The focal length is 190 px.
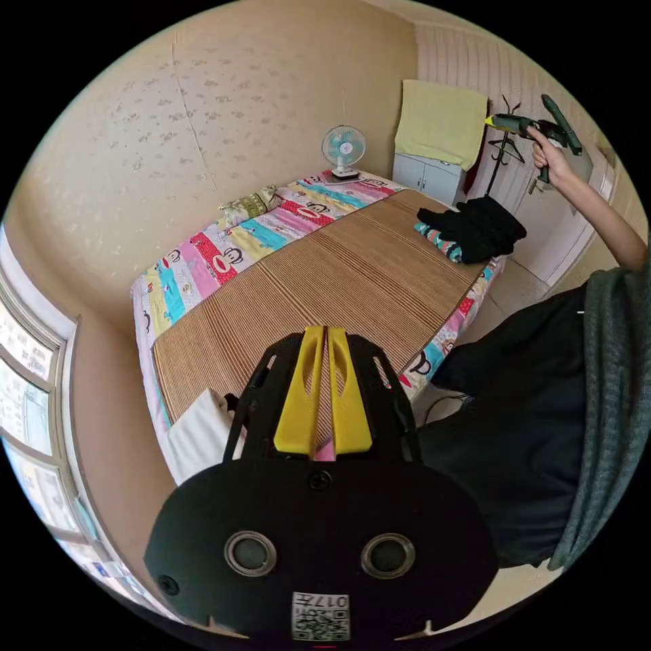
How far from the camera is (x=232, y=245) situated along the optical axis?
3.323 feet

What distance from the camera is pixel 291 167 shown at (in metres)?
1.242

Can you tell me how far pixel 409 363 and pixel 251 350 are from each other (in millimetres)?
578

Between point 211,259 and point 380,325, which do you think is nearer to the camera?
point 380,325

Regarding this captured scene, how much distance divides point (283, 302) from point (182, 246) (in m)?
1.070

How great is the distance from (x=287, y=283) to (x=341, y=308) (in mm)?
279

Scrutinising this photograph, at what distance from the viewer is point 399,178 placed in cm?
186.0

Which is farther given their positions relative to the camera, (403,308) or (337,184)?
(337,184)

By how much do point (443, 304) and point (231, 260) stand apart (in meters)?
1.092

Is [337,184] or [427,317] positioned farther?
[337,184]

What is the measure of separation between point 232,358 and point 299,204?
1138 millimetres

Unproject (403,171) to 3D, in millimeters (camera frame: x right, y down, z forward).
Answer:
(937, -1974, 1747)

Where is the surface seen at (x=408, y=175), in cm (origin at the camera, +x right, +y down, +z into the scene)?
(99.0, -192.0, 174.3)

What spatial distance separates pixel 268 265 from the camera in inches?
35.19

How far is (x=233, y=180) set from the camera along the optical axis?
1.044 meters

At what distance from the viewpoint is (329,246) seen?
931 millimetres

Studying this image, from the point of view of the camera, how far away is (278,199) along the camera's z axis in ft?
3.964

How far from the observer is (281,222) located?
1.101 metres

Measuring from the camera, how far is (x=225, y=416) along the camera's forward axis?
1.531 ft

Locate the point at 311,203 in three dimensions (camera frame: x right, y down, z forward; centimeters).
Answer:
(-11.4, -91.5, 117.5)

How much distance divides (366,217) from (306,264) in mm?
536
